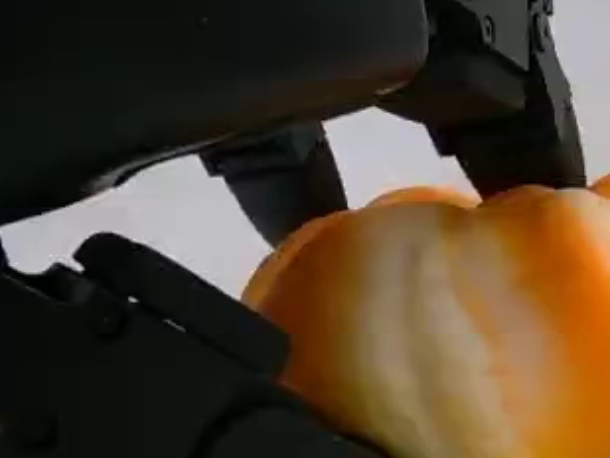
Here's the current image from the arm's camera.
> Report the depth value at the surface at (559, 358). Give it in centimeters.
Close to 12.1 cm.
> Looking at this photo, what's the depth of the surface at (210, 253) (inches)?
Roughly 12.8 in.
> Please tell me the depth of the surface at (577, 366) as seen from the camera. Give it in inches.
Its depth is about 4.8 in.
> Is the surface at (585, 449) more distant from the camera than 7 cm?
Yep.
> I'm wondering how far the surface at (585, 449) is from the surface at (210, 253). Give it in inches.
8.6 in
